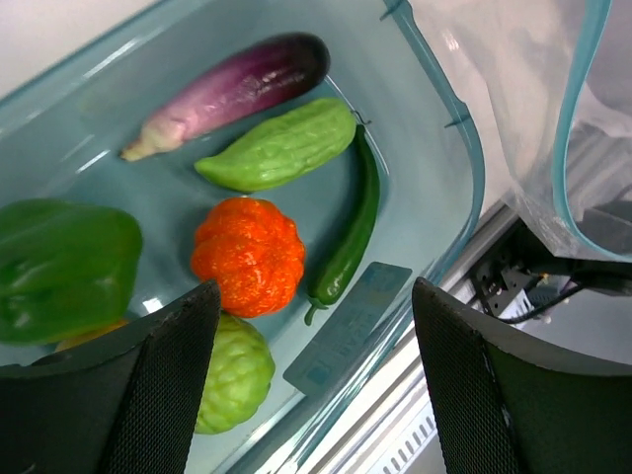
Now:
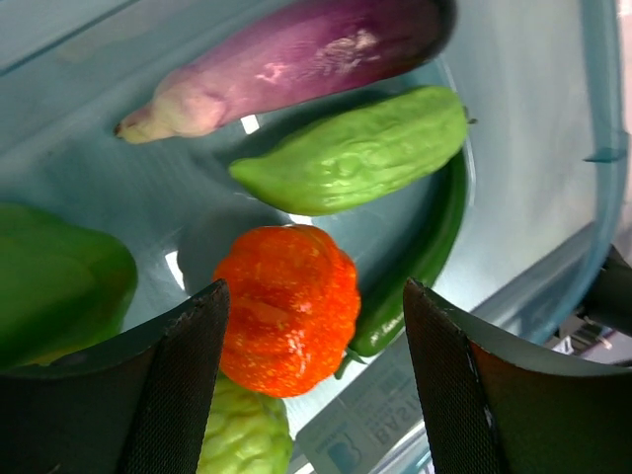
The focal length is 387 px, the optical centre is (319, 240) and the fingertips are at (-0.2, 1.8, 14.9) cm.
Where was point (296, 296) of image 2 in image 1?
[246, 228]
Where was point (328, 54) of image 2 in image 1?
[245, 86]
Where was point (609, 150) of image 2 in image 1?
[457, 116]
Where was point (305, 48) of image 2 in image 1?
[229, 84]
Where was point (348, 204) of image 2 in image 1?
[279, 178]
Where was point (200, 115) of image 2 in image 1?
[171, 133]
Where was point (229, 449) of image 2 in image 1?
[220, 350]
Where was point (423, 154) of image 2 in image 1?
[323, 138]
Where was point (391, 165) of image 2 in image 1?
[300, 146]
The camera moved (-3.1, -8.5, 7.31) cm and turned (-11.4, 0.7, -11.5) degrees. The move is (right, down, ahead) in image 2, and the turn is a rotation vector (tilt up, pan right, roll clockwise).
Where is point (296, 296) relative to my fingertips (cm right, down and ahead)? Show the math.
Match in image 1: (246, 228)
Lens distortion: small
With the camera's turn undone = (246, 228) rotated by (11.4, -0.7, 11.5) degrees = (251, 134)
Parallax in y = 134 - 296 = -162 px
Pixels from centre = 134 - 240 = -106 px
Depth = (focal length × move down - pixels from centre × move ahead) / parallax = (387 × (-8.5) - (-106) × 7.31) / (-162) = (-3289.5 - (-774.86)) / (-162) = -2514.64 / (-162) = 15.5 cm
Right of the camera = (x - centre x) × depth / focal length = (296 - 319) × 15.5 / 387 = -0.9 cm
Down from the camera = (y - centre y) × depth / focal length = (296 - 240) × 15.5 / 387 = 2.2 cm
Offset = (right, down, depth) - fingertips = (-0.9, 2.2, 15.5) - (-0.2, 1.8, 14.9) = (-0.7, 0.4, 0.6) cm
Would the fingertips close on that exact spot? yes
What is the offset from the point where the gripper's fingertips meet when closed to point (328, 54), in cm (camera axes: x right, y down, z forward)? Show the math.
Match in image 1: (245, 86)
Lens distortion: small
With the camera's turn undone = (245, 86) rotated by (11.4, -0.7, 11.5) degrees = (276, -26)
Parallax in y = -26 - 54 = -80 px
Pixels from centre = -26 - 240 = -266 px
Depth = (focal length × move down - pixels from centre × move ahead) / parallax = (387 × (-8.5) - (-266) × 7.31) / (-80) = (-3289.5 - (-1944.46)) / (-80) = -1345.04 / (-80) = 16.8 cm
Right of the camera = (x - centre x) × depth / focal length = (328 - 319) × 16.8 / 387 = 0.4 cm
Down from the camera = (y - centre y) × depth / focal length = (54 - 240) × 16.8 / 387 = -8.1 cm
Offset = (right, down, depth) - fingertips = (0.4, -8.1, 16.8) - (-0.2, 1.8, 14.9) = (0.6, -9.9, 1.9) cm
Would the fingertips close on that exact spot? no
